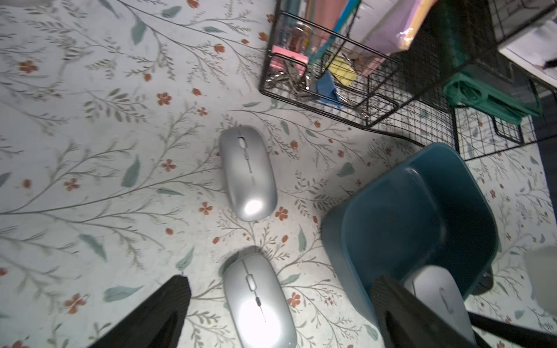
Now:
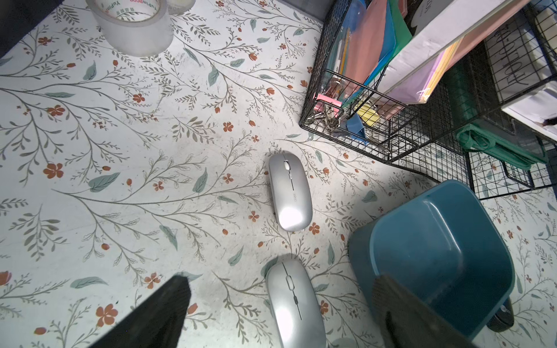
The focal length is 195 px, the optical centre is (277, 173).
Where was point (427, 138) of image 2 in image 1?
[410, 96]
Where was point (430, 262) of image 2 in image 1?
[412, 233]
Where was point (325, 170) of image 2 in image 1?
[293, 143]
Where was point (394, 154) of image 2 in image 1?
[373, 117]
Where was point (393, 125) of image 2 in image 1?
[372, 83]
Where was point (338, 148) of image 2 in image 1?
[308, 115]
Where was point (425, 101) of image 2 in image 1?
[407, 47]
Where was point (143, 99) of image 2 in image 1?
[35, 68]
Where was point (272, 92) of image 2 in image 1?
[222, 50]
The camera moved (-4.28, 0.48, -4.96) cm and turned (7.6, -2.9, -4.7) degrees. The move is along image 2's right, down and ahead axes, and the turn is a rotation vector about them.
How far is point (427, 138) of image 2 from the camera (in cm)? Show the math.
In image 1: (410, 96)
Lens distortion: small
Corrected for the turn = (410, 96) rotated by (-7.6, 2.9, 4.7) degrees = (424, 134)
Disparity in y = 134 − 138 = -4 px, too small to triangulate
Depth ≈ 42.7 cm
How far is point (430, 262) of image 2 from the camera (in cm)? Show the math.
In image 1: (412, 233)
Lens distortion: small, but non-square pixels can throw off triangulation
Depth ≈ 32.9 cm
